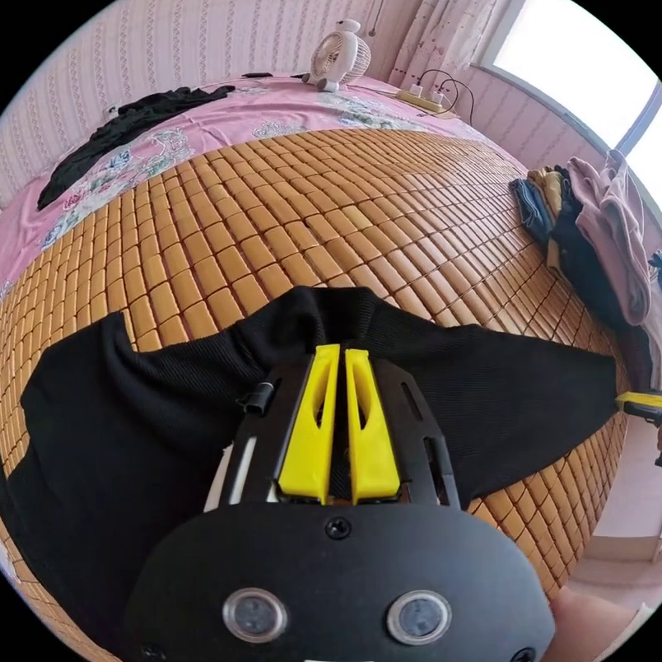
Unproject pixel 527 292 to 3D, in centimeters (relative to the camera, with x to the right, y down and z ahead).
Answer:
(34.2, -7.4, 31.5)

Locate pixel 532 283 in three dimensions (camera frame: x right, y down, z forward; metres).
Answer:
(0.374, -0.096, 0.329)

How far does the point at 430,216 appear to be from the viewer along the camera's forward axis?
342 mm

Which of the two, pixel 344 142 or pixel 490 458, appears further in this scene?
pixel 344 142

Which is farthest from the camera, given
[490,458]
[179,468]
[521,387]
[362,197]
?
[362,197]

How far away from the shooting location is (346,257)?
274 mm

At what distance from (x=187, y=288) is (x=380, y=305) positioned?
0.697ft

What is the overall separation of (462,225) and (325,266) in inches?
11.05

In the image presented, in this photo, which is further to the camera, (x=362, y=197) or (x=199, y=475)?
(x=362, y=197)

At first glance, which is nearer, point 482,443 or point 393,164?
point 482,443

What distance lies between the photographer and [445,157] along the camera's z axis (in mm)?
494

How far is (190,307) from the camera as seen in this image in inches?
8.69

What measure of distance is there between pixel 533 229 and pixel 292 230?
54.5cm

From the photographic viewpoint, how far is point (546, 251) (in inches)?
14.80

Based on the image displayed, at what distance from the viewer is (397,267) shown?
28.0 centimetres

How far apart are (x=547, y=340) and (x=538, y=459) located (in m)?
0.20

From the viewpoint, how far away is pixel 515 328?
275mm

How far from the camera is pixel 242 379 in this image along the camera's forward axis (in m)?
0.18

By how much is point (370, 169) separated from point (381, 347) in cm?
36.3

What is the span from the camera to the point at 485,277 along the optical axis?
0.31 m

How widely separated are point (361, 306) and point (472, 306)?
165 millimetres

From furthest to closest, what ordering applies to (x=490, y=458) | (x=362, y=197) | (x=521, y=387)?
(x=362, y=197) > (x=521, y=387) > (x=490, y=458)

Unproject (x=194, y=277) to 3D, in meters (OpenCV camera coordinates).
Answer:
(-0.154, -0.062, 0.236)
